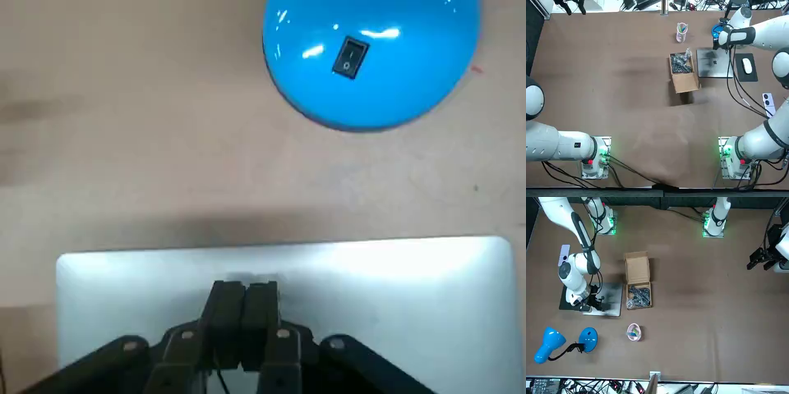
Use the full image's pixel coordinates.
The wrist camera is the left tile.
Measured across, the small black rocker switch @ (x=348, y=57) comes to 0.014 m.
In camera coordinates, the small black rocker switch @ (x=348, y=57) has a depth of 0.184 m.
